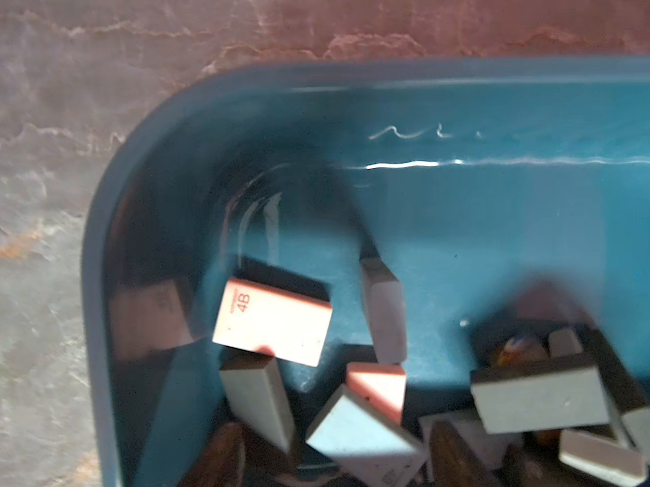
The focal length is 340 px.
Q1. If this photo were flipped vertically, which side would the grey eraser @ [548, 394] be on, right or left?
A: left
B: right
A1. B

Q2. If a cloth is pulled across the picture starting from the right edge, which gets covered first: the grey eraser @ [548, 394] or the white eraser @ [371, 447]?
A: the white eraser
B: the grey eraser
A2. B

